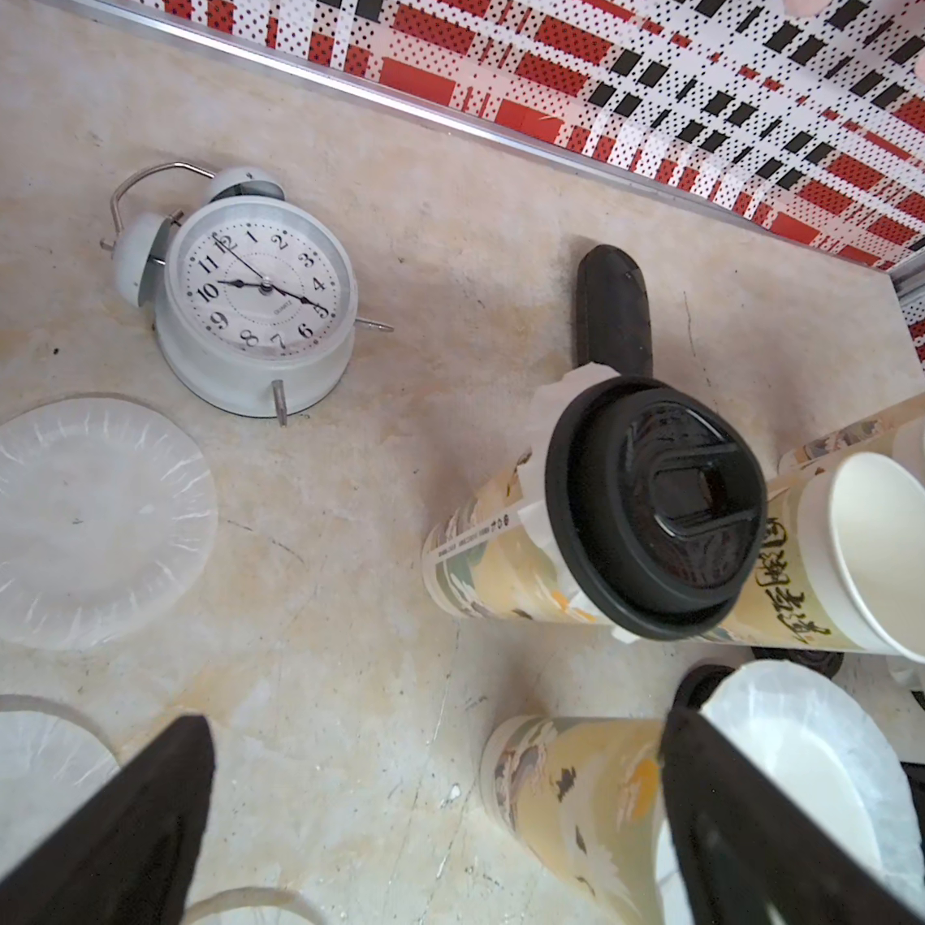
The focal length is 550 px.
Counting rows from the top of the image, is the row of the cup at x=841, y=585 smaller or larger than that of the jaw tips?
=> smaller
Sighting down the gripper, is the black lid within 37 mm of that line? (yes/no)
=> no
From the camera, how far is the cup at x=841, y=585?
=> 231 mm
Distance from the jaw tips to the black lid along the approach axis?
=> 95 mm
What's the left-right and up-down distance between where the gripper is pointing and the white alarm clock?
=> left by 107 mm, up by 19 mm
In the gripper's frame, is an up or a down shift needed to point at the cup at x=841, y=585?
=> down
